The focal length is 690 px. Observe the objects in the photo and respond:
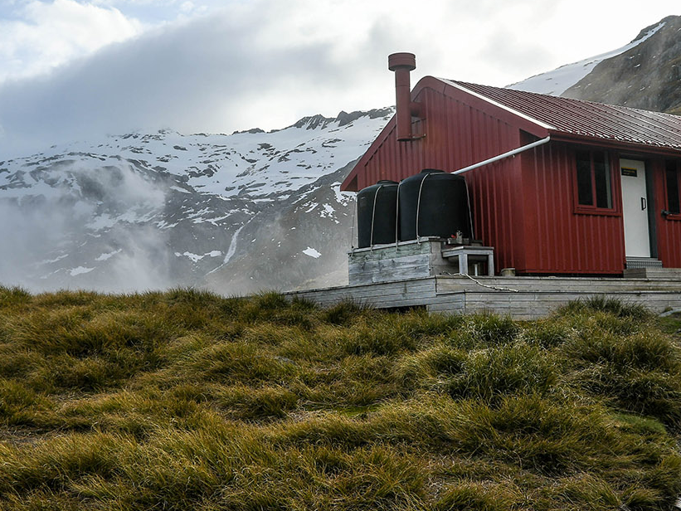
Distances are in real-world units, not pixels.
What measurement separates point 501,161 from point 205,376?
8555 millimetres

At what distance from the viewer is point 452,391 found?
6122 millimetres

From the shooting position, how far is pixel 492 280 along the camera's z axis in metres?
11.7

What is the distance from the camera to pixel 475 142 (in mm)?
14578

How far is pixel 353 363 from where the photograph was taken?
7503mm

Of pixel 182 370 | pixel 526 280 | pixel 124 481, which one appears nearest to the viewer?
pixel 124 481

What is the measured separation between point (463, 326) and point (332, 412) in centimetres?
319

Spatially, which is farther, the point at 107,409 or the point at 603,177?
the point at 603,177

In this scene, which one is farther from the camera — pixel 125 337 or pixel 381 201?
pixel 381 201

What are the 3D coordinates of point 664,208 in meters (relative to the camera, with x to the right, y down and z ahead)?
(7.01, -1.03, 14.92)

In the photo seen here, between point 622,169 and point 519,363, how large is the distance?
9609mm

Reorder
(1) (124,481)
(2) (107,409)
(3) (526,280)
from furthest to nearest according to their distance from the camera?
(3) (526,280) > (2) (107,409) > (1) (124,481)

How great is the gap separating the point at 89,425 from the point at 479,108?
10877mm

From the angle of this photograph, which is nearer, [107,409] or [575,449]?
[575,449]

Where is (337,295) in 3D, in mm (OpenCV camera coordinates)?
(-61, 730, 12938)

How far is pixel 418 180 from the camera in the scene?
14.6 metres

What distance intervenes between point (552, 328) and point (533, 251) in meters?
5.00

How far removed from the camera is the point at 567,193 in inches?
529

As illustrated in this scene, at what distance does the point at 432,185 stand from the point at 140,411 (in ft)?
31.2

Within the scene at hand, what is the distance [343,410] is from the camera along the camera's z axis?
20.2 feet

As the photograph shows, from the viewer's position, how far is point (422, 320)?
9433 mm

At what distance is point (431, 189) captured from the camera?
46.9 ft

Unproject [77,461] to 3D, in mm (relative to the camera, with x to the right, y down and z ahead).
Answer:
(-1759, 1369, 4713)
